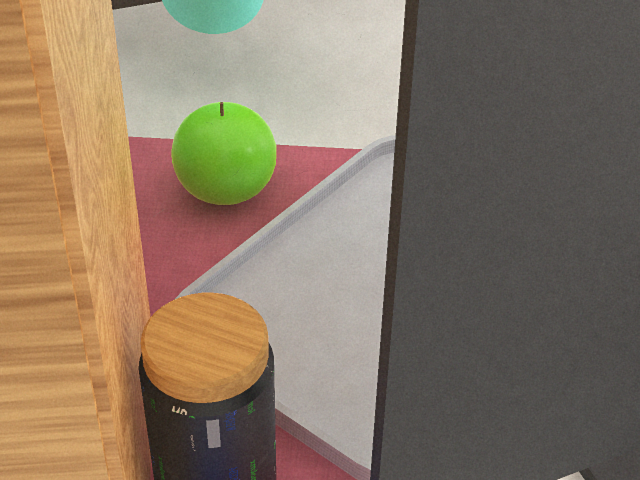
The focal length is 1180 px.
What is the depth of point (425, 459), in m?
0.512
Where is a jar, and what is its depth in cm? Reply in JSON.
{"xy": [209, 390], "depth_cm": 54.3}
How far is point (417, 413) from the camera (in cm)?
48.5
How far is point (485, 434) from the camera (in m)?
0.519
